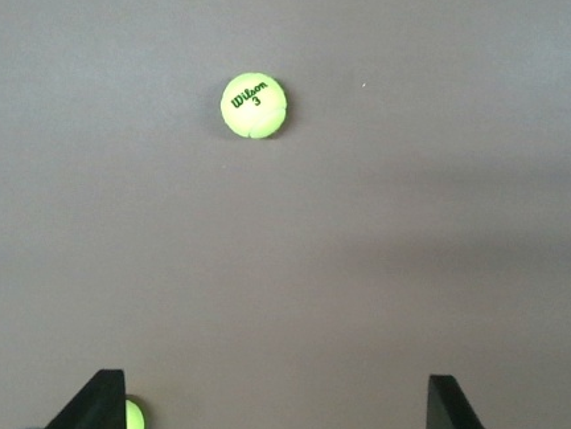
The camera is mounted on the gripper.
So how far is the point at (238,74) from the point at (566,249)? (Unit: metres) 0.43 m
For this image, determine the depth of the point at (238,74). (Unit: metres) 0.57 m
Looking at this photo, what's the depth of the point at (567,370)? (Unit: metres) 0.62 m
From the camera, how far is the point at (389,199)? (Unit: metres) 0.59 m
